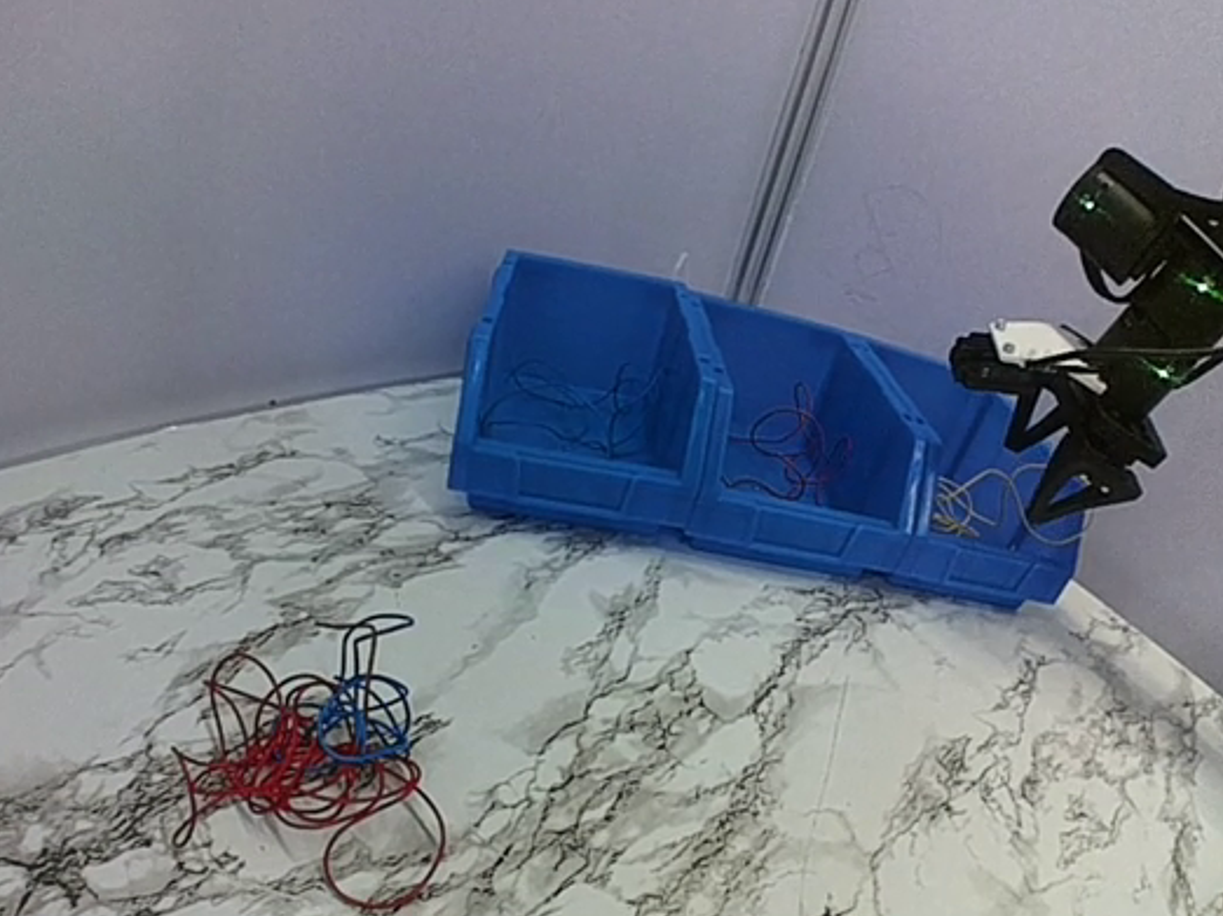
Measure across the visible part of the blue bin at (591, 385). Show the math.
True span ≈ 15.1 cm
Edges: (467, 375), (712, 414)
Span in the image = sqrt((712 - 467)^2 + (414 - 375)^2) = 248 px
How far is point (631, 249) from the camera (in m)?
0.75
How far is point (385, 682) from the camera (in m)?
0.37
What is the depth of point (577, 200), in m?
0.67
